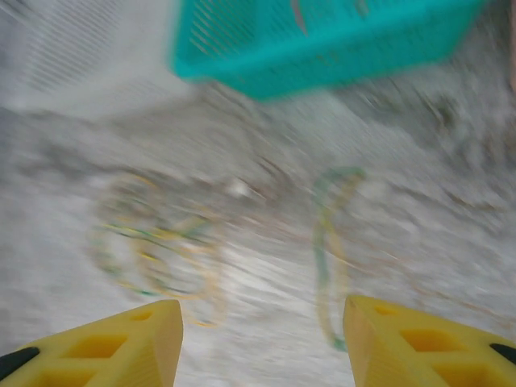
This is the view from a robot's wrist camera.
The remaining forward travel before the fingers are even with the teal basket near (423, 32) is 18.2 centimeters.
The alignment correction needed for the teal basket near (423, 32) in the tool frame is 11.8 centimeters to the right and 8.1 centimeters up.
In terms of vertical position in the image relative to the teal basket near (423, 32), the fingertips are further down.
